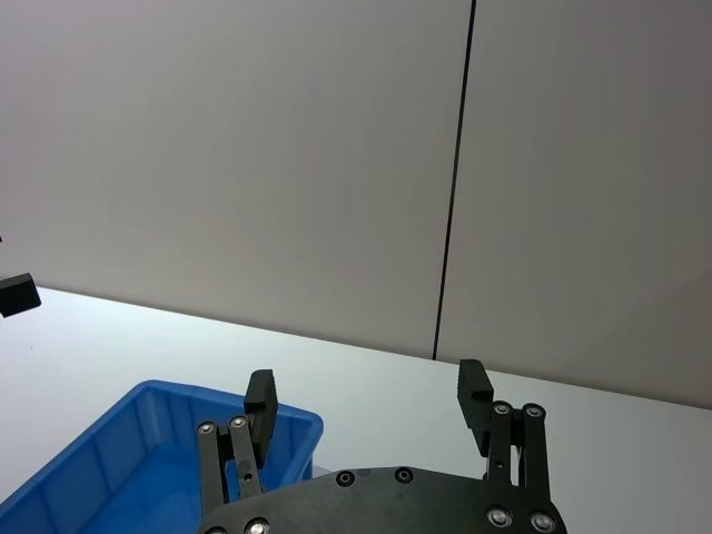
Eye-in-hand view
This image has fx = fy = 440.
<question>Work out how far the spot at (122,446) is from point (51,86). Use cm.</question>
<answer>Around 50.3 centimetres.</answer>
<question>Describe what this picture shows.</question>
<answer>A black two-fingered gripper is seen over a white surface with a blue plastic bin at the lower left, a pale wall behind, and part of a black object at the left edge.</answer>
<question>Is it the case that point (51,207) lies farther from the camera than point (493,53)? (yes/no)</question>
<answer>yes</answer>
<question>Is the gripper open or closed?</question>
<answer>The gripper is open, with its two fingers spread wide apart.</answer>
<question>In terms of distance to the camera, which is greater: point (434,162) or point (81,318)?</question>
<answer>Looks like point (81,318).</answer>
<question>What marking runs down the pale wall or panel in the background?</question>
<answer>A thin, dark, slightly slanted line</answer>
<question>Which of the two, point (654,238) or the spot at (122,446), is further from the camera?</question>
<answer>Point (654,238) lies farther out.</answer>
